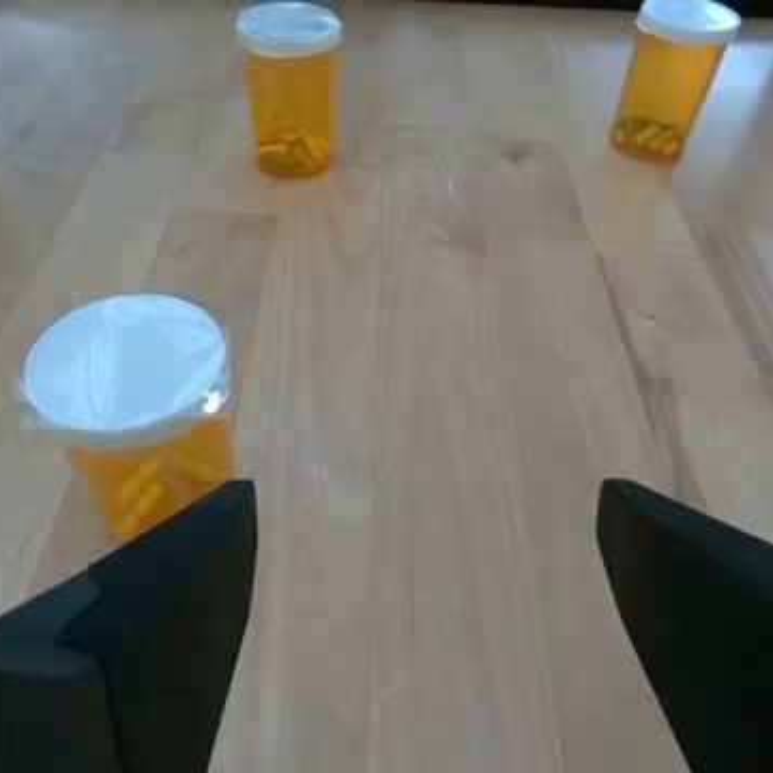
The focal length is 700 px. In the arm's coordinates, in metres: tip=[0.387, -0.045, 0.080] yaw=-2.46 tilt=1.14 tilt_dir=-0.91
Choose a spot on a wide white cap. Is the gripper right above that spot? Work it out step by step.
Wide white cap: pixel (127, 366)
Where the gripper would land: (395, 721)
Gap right in the picture ≈ -0.064 m
Gap up in the picture ≈ 0.052 m
Picture right, in the arm's axes = (cos(yaw), sin(yaw)) = (cos(-2.46), sin(-2.46)) = (-0.777, -0.630)
Picture up, in the arm's axes = (-sin(yaw), cos(yaw)) = (0.630, -0.777)
Move = gap right × picture right + gap up × picture up = -0.064 × (-0.777, -0.630) + 0.052 × (0.630, -0.777) = (0.082, 0.000) m
Goal = tip + move = (0.387, -0.045) + (0.082, 0.000) = (0.469, -0.045) m
Length of the move = √(0.082² + 0.000²) = 0.082 m
Lined up (within 0.02 m)? 0.082 ≥ 0.02, so no
